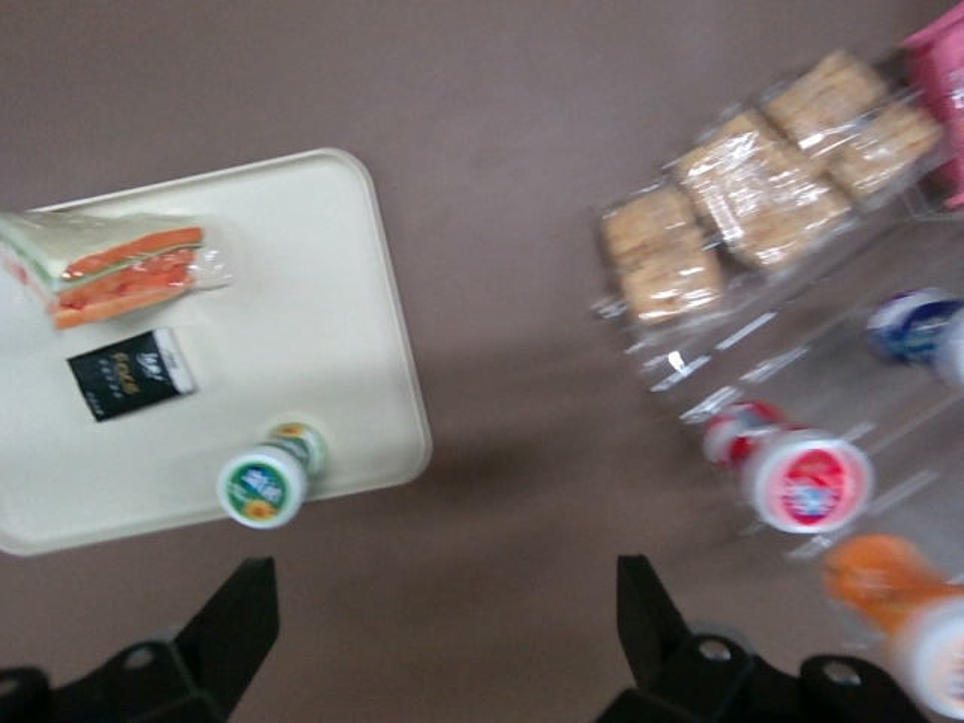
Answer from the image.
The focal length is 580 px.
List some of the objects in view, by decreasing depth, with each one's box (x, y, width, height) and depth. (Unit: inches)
1. white plastic tray: [0, 149, 431, 405], 18.0 in
2. black and white packet: [68, 328, 129, 94], 17.0 in
3. wrapped crackers: [670, 110, 180, 158], 16.1 in
4. wrapped crackers: [599, 182, 124, 143], 16.1 in
5. wrapped crackers: [761, 51, 180, 151], 15.8 in
6. green bottle with white cap: [217, 422, 111, 107], 15.5 in
7. wrapped sandwich: [0, 212, 205, 116], 14.2 in
8. blue bottle with white cap: [866, 288, 98, 101], 13.5 in
9. red bottle with white cap: [703, 401, 171, 132], 12.0 in
10. orange bottle with white cap: [824, 535, 140, 185], 12.0 in

